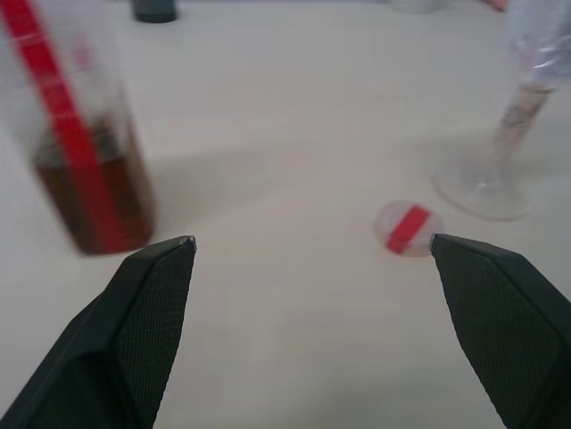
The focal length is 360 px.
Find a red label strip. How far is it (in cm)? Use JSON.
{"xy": [22, 22], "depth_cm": 12.8}
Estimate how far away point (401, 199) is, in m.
0.24
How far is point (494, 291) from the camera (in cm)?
7.3
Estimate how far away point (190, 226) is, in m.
0.22
